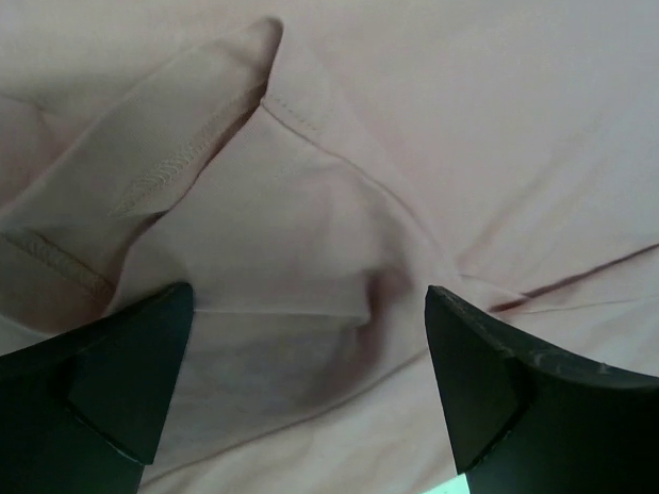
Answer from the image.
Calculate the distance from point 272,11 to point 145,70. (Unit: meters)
about 0.045 m
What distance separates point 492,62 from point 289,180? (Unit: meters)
about 0.102 m
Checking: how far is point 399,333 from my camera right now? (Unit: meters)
about 0.186 m
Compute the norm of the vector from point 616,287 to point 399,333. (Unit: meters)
about 0.161 m
